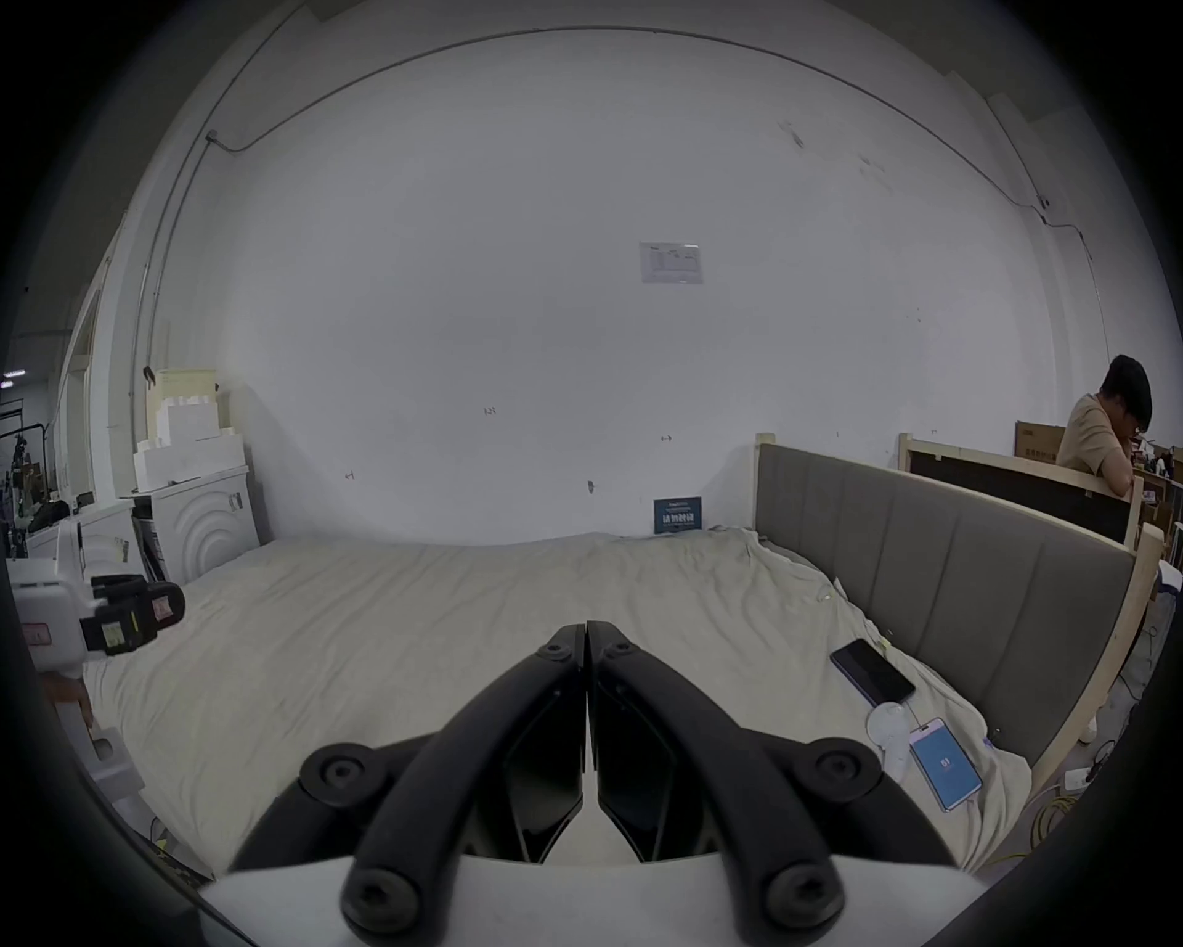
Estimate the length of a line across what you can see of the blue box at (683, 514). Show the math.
Actual size ≈ 17.7 cm
Endpoints: (654, 516), (701, 514)
Size in pixels = √((701 - 654)² + (516 - 514)²) = 47 px
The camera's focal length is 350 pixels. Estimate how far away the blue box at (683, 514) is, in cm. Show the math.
Distance from the camera = focal length × actual size / size in pixels = 350 × 17.7 / 47 = 131.8 cm
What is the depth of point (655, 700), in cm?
6.4
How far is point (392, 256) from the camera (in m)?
1.06
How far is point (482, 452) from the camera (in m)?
1.20
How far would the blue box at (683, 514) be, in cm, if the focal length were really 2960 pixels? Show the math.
Distance from the camera = focal length × actual size / size in pixels = 2960 × 17.7 / 47 = 1114.7 cm
